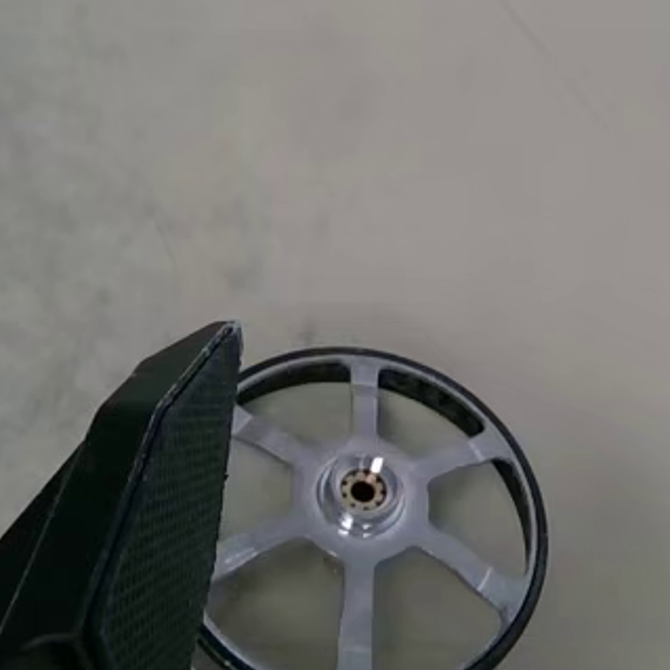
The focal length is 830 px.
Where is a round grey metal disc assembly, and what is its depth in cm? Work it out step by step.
Position in the image: (360, 488)
Opposite edges: (250, 528), (543, 574)
Size in the image = √((543 - 250)² + (574 - 528)²) = 297 px
Actual size ≈ 5.5 cm
Depth = focal length · actual size / size in the image = 830 · 5.5 / 297 = 15.4 cm
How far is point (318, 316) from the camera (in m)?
0.20
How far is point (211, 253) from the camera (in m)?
0.20
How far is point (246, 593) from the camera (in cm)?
14.5
